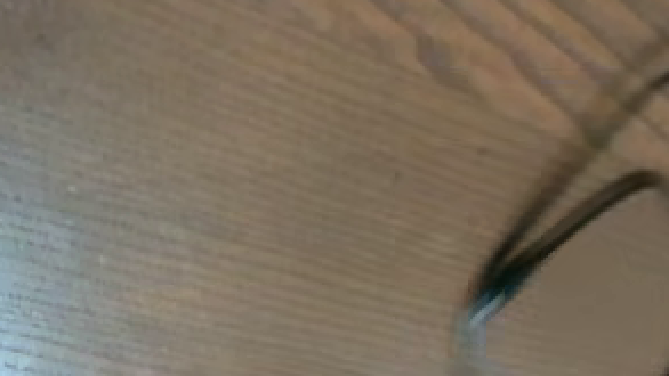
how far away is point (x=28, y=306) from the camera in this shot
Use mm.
220
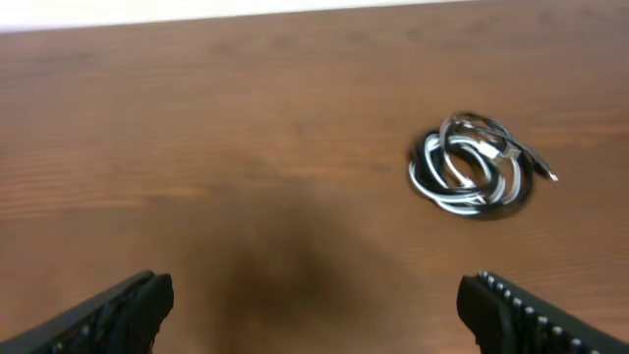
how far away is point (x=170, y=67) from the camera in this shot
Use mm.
426
